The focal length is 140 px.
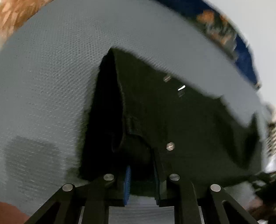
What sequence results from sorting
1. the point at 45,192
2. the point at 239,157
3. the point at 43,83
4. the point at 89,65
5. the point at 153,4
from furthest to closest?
the point at 153,4
the point at 239,157
the point at 89,65
the point at 43,83
the point at 45,192

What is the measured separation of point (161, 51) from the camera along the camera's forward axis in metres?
0.28

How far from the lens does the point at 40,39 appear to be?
0.17 metres

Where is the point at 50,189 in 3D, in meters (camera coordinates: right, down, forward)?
(-0.111, 0.097, 0.123)

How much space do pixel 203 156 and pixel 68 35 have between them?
0.34 metres

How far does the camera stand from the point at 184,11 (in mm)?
355

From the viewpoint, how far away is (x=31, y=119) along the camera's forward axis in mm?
139

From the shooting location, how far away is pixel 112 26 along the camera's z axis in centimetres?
24.4

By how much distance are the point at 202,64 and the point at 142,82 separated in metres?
0.26

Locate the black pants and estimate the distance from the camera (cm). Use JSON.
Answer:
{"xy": [173, 125], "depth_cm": 21.0}

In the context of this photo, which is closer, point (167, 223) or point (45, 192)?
point (45, 192)

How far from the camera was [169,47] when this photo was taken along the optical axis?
300 millimetres

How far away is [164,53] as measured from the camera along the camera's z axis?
285 millimetres

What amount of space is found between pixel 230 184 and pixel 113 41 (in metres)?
0.42

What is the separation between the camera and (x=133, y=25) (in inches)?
10.77

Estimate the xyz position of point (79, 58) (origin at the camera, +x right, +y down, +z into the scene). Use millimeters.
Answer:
(-95, -88, 194)

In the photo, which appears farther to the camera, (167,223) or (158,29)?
(158,29)

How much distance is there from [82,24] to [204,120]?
1.052ft
